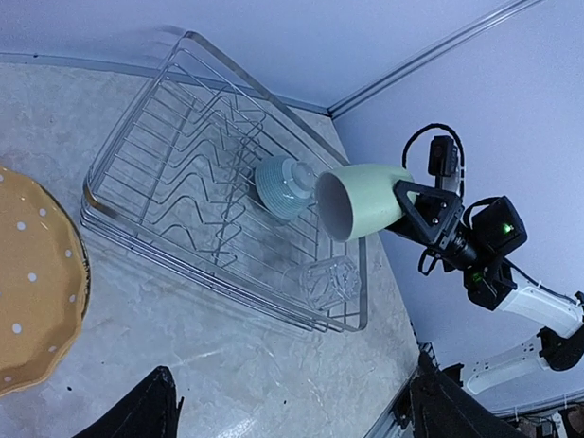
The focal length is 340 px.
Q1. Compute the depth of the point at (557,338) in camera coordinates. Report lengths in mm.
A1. 430 mm

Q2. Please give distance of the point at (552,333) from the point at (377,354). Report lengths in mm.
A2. 359 mm

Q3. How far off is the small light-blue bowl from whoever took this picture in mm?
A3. 504 mm

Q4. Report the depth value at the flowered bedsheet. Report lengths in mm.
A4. not visible

